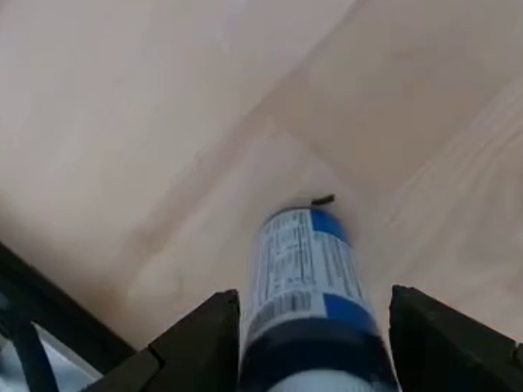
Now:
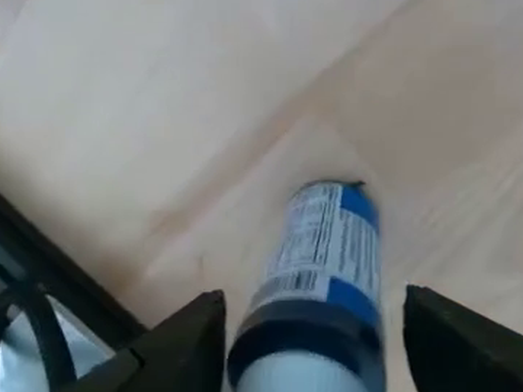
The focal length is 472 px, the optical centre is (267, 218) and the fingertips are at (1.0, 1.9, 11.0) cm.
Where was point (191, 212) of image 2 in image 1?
[165, 232]
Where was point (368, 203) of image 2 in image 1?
[337, 221]
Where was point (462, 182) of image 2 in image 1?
[425, 182]
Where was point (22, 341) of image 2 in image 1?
[10, 369]
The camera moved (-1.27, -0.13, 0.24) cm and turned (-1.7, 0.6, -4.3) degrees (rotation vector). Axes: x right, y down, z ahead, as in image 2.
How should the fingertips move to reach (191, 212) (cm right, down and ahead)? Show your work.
In image 1: (165, 232)
Lens distortion: small
With the camera's turn undone = (165, 232) rotated by (1.7, -0.6, 4.3) degrees = (160, 210)
Shift in x = 160 - 191 = -31 px
Pixels from centre = 160 - 267 = -107 px
Depth = (focal length × move right - pixels from centre × move ahead) / shift = (472 × (-1.27) - (-107) × 0.24) / (-31) = (-599.44 - (-25.68)) / (-31) = -573.76 / (-31) = 18.5 cm
Right of the camera = (x - centre x) × depth / focal length = (191 - 267) × 18.5 / 472 = -3.0 cm
Down from the camera = (y - centre y) × depth / focal length = (212 - 218) × 18.5 / 472 = -0.2 cm
Offset = (right, down, depth) - fingertips = (-3.0, -0.2, 18.5) - (1.0, 1.9, 11.0) = (-4.0, -2.1, 7.5) cm
Between the fingers? no
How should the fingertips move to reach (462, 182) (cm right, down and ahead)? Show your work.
In image 1: (425, 182)
Lens distortion: small
With the camera's turn undone = (425, 182) rotated by (1.7, -0.6, 4.3) degrees = (423, 180)
Shift in x = 423 - 462 = -39 px
Pixels from centre = 423 - 267 = 156 px
Depth = (focal length × move right - pixels from centre × move ahead) / shift = (472 × (-1.27) - 156 × 0.24) / (-39) = (-599.44 - 37.44) / (-39) = -636.88 / (-39) = 16.3 cm
Right of the camera = (x - centre x) × depth / focal length = (462 - 267) × 16.3 / 472 = 6.7 cm
Down from the camera = (y - centre y) × depth / focal length = (182 - 218) × 16.3 / 472 = -1.2 cm
Offset = (right, down, depth) - fingertips = (6.7, -1.2, 16.3) - (1.0, 1.9, 11.0) = (5.7, -3.1, 5.3) cm
Between the fingers? no
